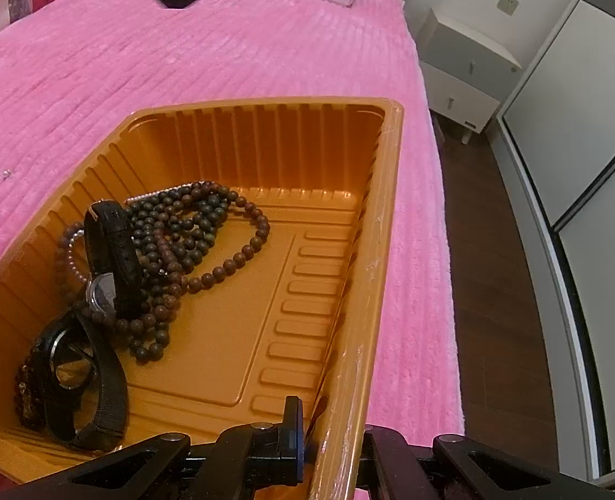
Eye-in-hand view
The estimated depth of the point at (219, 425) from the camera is 17.0 cm.
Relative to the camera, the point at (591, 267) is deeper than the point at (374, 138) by 75.8 cm.
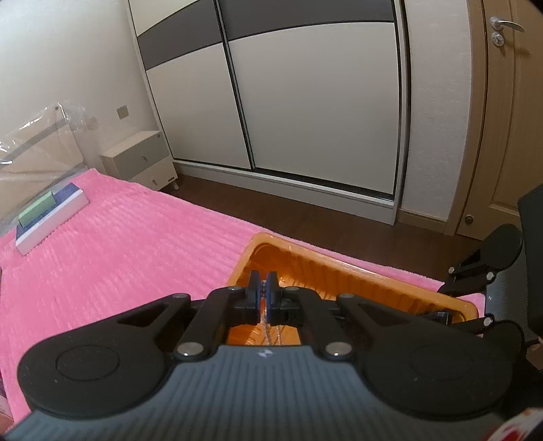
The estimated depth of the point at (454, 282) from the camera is 18.1 cm.
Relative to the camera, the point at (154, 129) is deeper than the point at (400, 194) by 72.6 cm.
